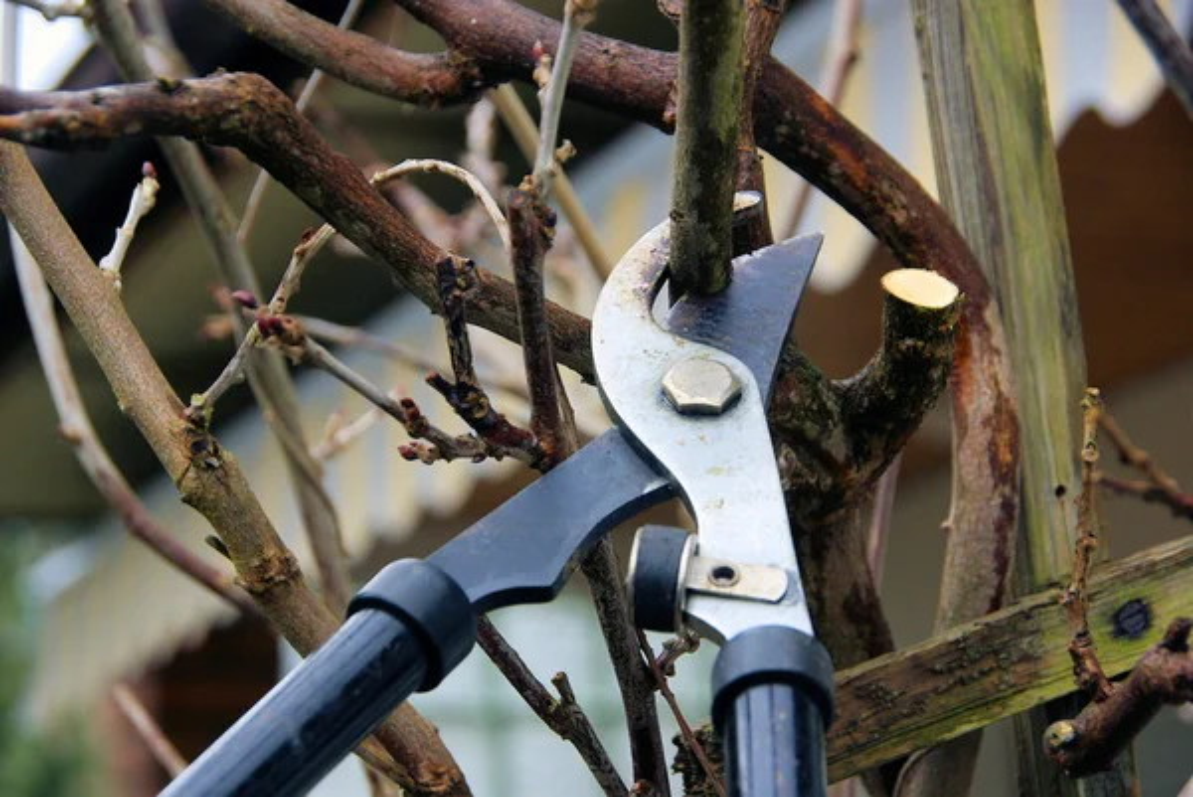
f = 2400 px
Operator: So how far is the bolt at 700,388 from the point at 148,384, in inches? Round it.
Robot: 6 in.
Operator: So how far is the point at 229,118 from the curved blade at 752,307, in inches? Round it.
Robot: 5 in.
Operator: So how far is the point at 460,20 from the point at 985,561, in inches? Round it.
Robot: 8 in.
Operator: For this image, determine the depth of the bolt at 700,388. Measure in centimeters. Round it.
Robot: 55 cm.
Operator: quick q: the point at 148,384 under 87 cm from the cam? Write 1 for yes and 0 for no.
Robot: 1
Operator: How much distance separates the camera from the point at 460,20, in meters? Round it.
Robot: 0.65 m.
